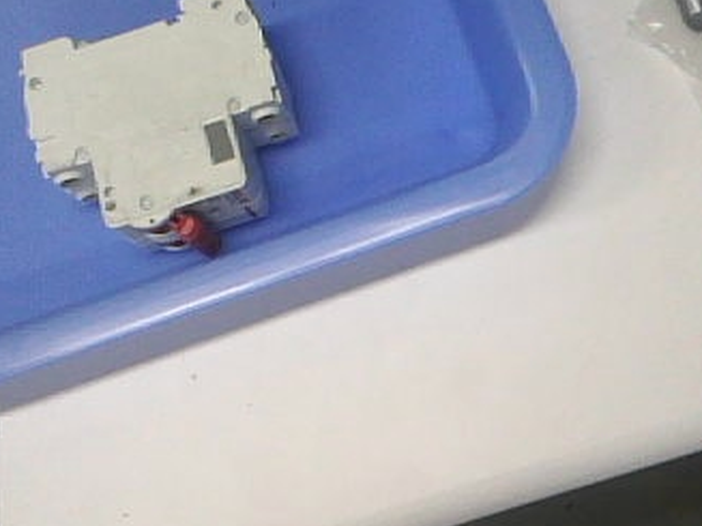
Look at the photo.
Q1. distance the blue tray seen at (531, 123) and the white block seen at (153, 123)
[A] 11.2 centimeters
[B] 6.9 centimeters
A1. A

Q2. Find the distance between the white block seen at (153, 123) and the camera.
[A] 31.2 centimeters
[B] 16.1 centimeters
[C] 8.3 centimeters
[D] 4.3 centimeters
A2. A

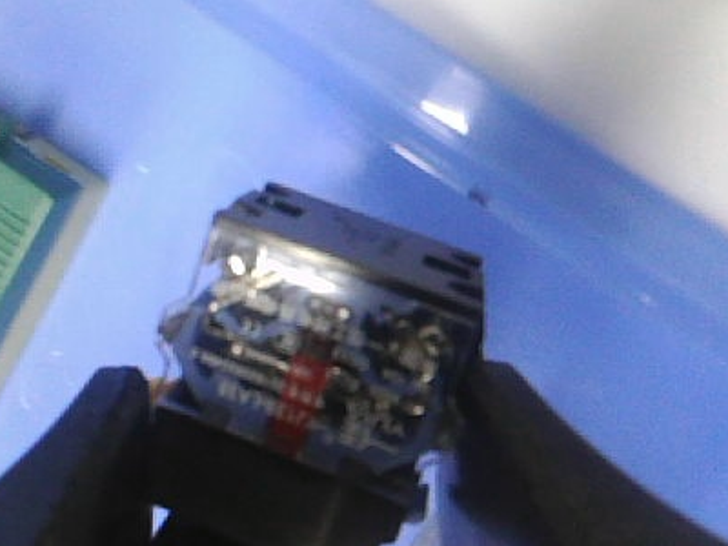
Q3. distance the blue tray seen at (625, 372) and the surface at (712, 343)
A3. 2.0 centimeters

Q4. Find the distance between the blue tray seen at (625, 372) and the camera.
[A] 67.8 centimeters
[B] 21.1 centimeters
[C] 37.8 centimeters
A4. B

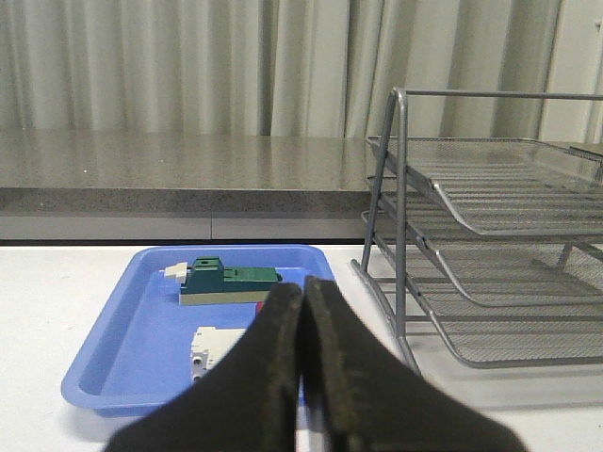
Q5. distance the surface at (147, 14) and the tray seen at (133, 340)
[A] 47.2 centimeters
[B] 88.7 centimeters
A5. B

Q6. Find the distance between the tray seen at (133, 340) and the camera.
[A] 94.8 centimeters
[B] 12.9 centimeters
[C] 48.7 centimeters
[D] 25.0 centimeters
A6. C

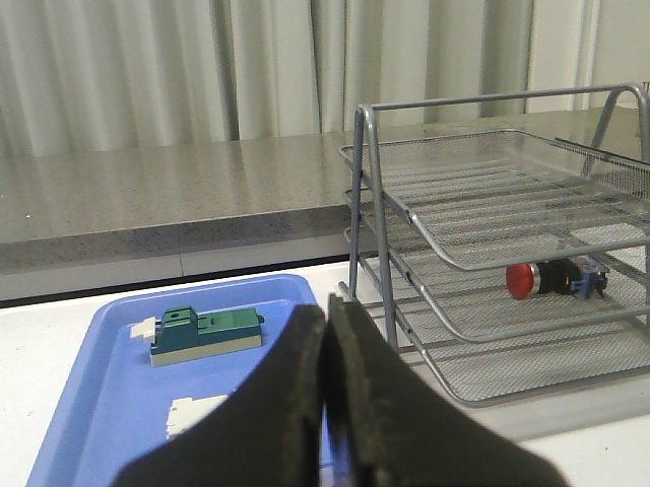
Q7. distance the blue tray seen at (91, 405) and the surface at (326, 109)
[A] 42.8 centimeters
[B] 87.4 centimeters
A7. B

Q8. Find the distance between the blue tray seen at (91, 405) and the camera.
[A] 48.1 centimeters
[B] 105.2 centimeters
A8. A

